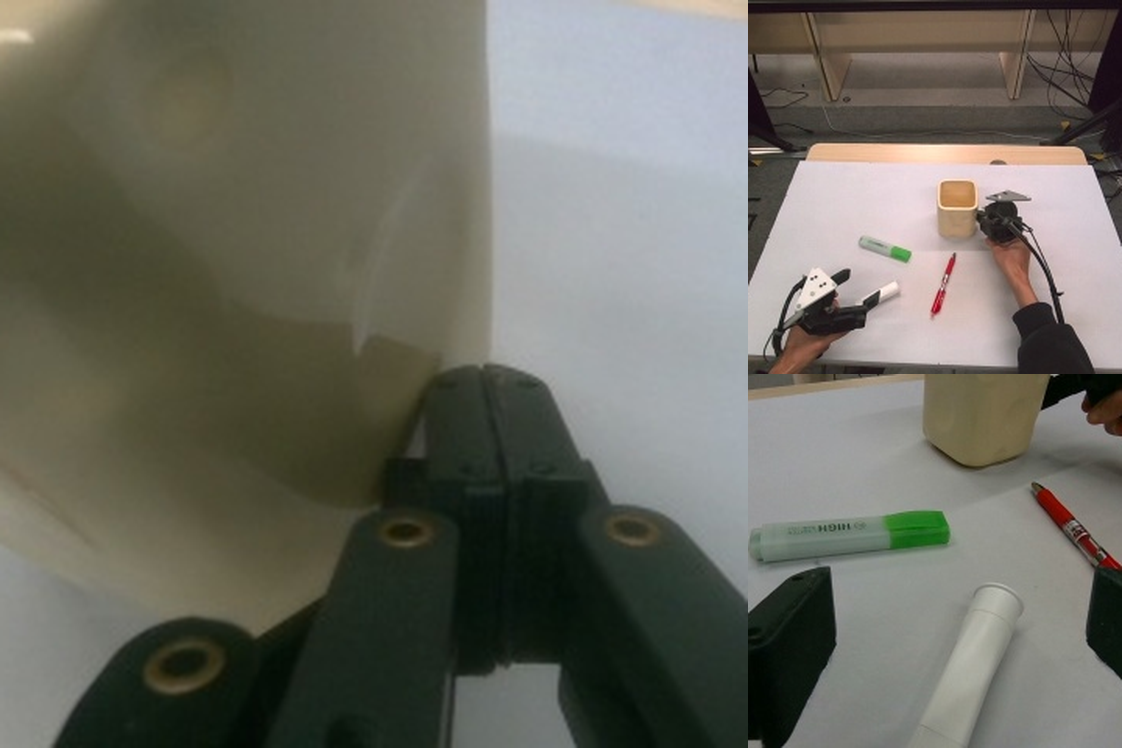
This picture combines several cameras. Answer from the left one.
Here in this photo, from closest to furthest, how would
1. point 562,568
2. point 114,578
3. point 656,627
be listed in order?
point 656,627 < point 562,568 < point 114,578

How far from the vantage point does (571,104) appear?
20.6 cm

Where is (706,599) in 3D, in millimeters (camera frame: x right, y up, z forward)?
(30, -20, 59)

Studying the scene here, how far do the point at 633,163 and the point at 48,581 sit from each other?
17.9 cm

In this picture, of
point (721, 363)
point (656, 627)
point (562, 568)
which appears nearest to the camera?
point (656, 627)

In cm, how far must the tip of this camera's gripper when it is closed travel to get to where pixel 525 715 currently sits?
5.3

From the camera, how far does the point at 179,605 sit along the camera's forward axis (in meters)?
0.110

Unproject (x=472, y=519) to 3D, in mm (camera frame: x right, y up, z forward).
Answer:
(11, -17, 77)

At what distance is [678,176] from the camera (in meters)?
0.183

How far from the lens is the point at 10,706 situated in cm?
12.8

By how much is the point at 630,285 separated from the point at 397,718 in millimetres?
138

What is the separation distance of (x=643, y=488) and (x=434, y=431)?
65 millimetres

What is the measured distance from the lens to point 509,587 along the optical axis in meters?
0.078

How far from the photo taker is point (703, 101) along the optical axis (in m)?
0.200

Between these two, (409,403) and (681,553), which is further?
(409,403)

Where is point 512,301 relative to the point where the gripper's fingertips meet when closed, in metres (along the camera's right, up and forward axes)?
(0.018, 0.025, 0.054)

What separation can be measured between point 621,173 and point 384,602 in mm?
162

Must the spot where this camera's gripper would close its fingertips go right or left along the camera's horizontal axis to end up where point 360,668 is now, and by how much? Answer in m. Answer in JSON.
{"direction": "left", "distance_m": 0.018}

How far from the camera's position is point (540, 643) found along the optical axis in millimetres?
79

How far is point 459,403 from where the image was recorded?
100mm

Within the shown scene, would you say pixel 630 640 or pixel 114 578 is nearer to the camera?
pixel 630 640

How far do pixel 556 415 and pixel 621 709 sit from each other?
0.040m

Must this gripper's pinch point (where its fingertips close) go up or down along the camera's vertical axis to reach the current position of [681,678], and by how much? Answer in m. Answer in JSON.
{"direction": "down", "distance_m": 0.017}

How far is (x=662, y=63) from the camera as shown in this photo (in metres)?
0.213

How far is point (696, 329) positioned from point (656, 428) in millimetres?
30

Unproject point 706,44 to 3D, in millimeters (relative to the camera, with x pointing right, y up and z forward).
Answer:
(110, 109, 216)
